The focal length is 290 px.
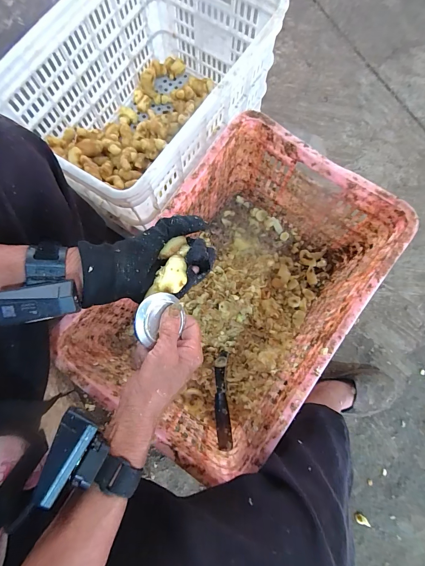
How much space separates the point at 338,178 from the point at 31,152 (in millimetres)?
451

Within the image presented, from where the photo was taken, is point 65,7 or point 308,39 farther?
point 308,39

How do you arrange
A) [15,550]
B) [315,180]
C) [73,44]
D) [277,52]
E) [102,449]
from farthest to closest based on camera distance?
[277,52] → [73,44] → [315,180] → [15,550] → [102,449]

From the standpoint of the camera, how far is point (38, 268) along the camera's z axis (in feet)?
0.959

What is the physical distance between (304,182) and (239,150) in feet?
0.469

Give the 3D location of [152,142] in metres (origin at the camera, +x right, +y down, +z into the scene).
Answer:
(-0.139, -0.327, 0.680)

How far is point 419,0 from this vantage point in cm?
88.6

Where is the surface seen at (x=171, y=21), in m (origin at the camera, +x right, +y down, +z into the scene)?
(-0.101, -0.650, 0.730)

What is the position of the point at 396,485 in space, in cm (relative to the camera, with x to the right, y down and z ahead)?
(40.3, 44.3, 63.0)

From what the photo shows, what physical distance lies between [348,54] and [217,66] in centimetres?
41.0

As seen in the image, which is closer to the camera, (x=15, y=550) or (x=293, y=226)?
(x=15, y=550)

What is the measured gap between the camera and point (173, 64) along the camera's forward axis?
0.815m

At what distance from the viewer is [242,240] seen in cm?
73.0

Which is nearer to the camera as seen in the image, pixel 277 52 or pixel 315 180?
pixel 315 180

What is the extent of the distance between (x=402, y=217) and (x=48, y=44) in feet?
2.339

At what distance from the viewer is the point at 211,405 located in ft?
1.944

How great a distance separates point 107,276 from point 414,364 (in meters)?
0.726

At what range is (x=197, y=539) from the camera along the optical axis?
0.899ft

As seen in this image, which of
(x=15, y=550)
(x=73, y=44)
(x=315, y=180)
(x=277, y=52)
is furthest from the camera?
(x=277, y=52)

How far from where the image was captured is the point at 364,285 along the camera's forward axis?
0.457 meters

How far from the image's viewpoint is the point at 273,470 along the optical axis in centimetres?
35.8

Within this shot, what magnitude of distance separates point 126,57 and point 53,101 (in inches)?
9.17

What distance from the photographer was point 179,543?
275 mm
